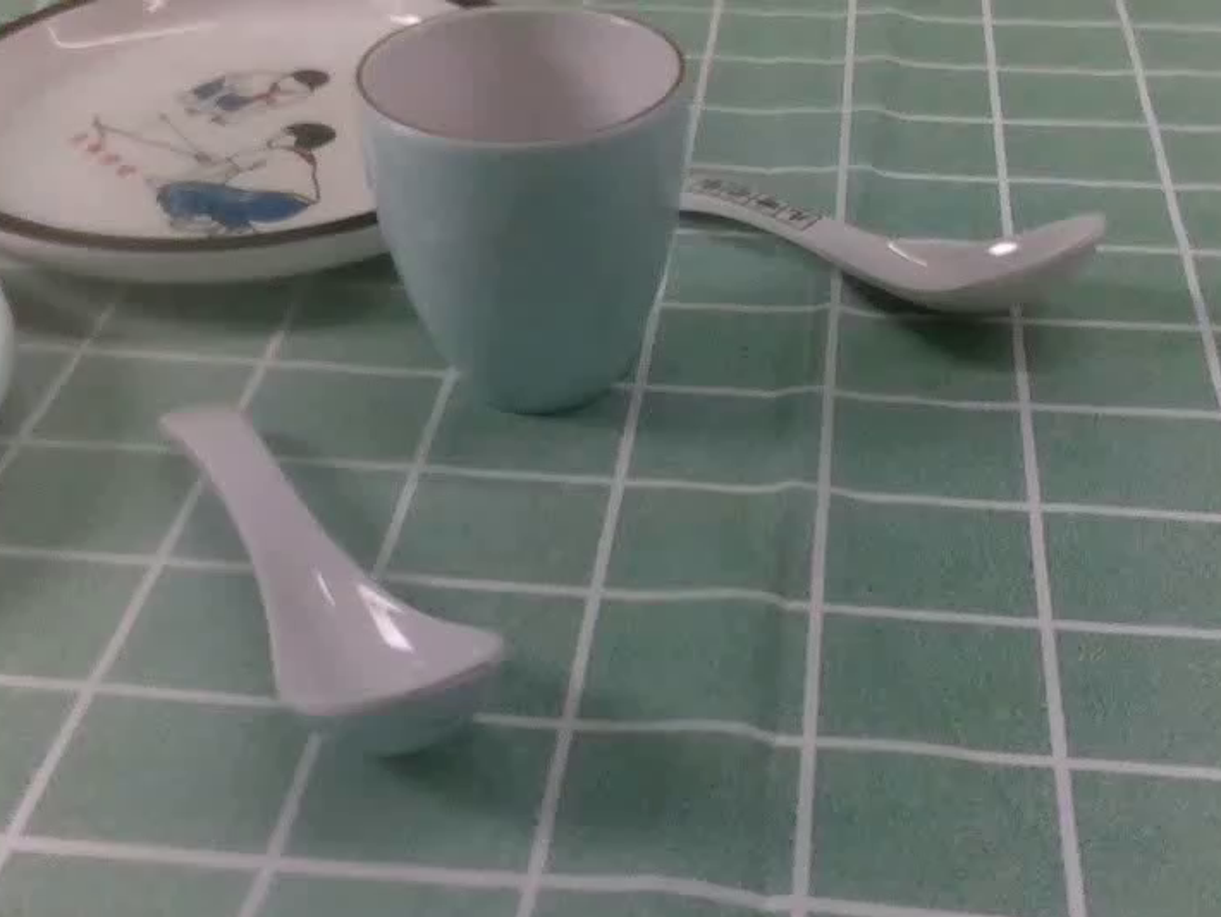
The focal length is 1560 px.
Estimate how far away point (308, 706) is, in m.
0.293
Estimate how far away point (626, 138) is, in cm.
32.8
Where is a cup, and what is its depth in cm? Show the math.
Position in the image: (523, 100)
Edges: (377, 210), (676, 210)
Span in pixels = 676 - 377 = 299 px
Real span: about 6.7 cm
Distance from the camera = focal length * real span / span in pixels = 1560 * 6.7 / 299 = 35.0 cm
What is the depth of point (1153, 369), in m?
0.401
